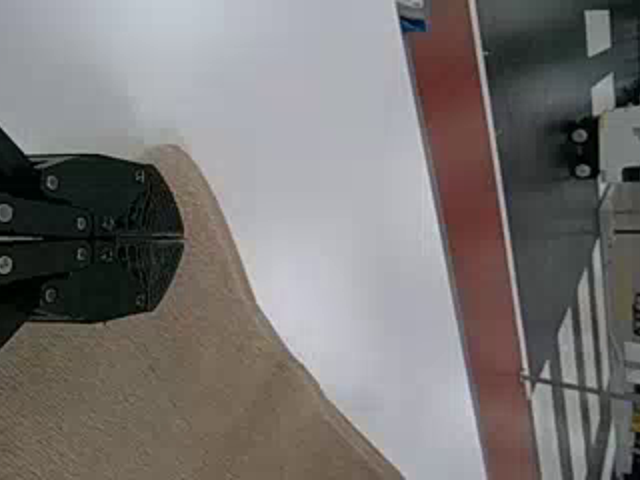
The camera sees the point at column 487, row 261 at a depth of 278 centimeters.
Of the pair the point at column 209, row 147 and the point at column 373, row 65, the one farther out is the point at column 373, row 65.
As the crow flies, the point at column 373, row 65 to the point at column 487, row 261 is 260 centimeters.
The depth of the point at column 363, row 259 is 40 centimeters.
The point at column 437, row 413 is at a depth of 51 centimeters.
The point at column 423, row 121 is more remote from the camera than the point at column 353, row 417 by 175 centimeters.
